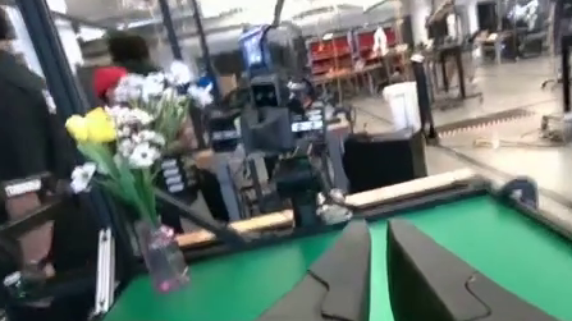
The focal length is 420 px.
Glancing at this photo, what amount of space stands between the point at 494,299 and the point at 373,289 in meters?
0.541

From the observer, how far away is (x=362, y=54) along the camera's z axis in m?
5.066

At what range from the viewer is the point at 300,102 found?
649 mm

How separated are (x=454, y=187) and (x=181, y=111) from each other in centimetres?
55.6

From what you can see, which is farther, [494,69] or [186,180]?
[494,69]

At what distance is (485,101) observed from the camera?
5.002 meters

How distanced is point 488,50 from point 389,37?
124.3cm

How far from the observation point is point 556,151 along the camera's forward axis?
3.348m

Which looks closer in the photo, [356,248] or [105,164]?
[356,248]

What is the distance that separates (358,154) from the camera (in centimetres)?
284.1

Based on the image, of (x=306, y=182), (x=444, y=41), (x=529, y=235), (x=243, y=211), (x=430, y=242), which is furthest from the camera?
(x=444, y=41)

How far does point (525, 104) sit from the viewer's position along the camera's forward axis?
4.827 metres

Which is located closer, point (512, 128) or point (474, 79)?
point (512, 128)

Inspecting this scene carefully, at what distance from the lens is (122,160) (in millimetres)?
648

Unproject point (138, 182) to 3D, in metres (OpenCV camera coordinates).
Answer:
(-0.228, 0.035, 0.681)

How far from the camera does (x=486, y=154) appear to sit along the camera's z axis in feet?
12.263

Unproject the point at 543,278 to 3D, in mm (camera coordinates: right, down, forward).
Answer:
(327, 150, 491)

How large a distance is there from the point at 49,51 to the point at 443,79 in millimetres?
5069

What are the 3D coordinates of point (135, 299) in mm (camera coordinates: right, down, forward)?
(-252, 236, 727)

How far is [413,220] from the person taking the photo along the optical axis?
2.499 ft

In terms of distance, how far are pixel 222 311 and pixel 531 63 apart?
5.436m

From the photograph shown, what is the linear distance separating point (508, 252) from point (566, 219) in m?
2.134

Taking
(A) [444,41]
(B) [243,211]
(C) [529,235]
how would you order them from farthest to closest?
(A) [444,41], (B) [243,211], (C) [529,235]
